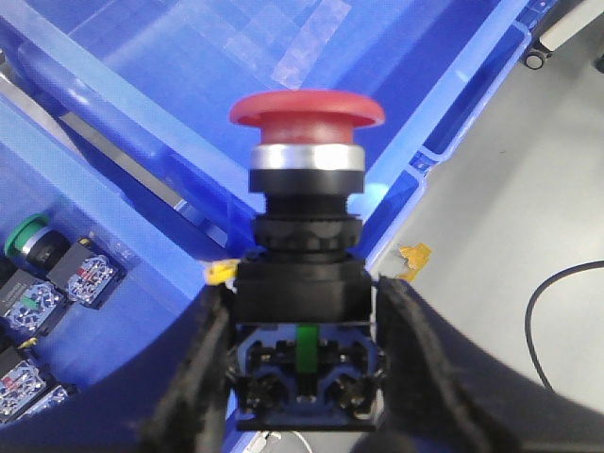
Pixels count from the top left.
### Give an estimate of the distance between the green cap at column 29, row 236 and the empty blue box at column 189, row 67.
about 208 millimeters

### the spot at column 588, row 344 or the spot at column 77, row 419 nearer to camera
the spot at column 77, row 419

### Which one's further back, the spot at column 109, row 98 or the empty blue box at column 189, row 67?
the empty blue box at column 189, row 67

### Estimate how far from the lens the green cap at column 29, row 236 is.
about 336 millimeters

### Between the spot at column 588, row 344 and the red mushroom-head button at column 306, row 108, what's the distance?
about 1428 millimeters

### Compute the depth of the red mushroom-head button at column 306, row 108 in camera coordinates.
about 105 millimeters

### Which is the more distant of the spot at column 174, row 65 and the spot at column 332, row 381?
the spot at column 174, row 65

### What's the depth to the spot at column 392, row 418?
about 107 millimeters

